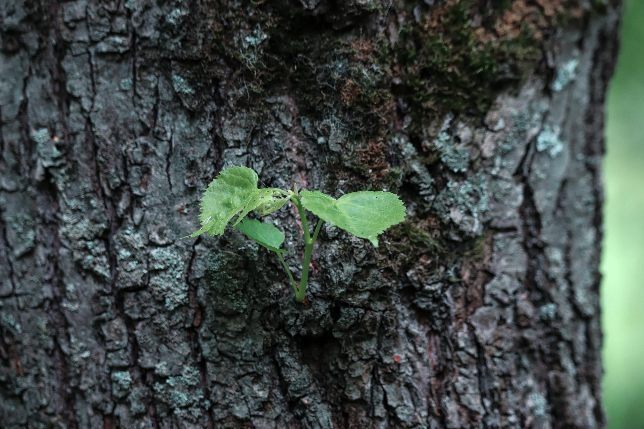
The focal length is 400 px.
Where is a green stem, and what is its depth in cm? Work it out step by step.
Position in the image: (304, 273)
Edge pixels: (299, 301), (310, 242)
Size in the image = √((310 - 299)² + (301 - 242)²) = 60 px
Actual size ≈ 3.2 cm
Distance from the camera = focal length × actual size / size in the image = 400 × 3.2 / 60 = 21.3 cm
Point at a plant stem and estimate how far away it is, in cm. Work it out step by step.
Position in the image: (306, 250)
Edge pixels: (299, 198), (302, 301)
Size in the image = √((302 - 299)² + (301 - 198)²) = 103 px
Actual size ≈ 5.2 cm
Distance from the camera = focal length × actual size / size in the image = 400 × 5.2 / 103 = 20.2 cm
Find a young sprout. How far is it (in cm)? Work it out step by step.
Position in the image: (272, 199)
Edge pixels: (201, 205), (402, 220)
Size in the image = √((402 - 201)² + (220 - 205)²) = 202 px
Actual size ≈ 9.4 cm
Distance from the camera = focal length × actual size / size in the image = 400 × 9.4 / 202 = 18.6 cm
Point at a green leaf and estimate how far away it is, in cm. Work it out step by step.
Position in the image: (357, 211)
Edge pixels: (302, 203), (404, 217)
Size in the image = √((404 - 302)² + (217 - 203)²) = 103 px
Actual size ≈ 4.6 cm
Distance from the camera = focal length × actual size / size in the image = 400 × 4.6 / 103 = 17.9 cm
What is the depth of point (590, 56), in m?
0.302
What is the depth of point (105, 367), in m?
0.240
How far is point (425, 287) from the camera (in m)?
0.239
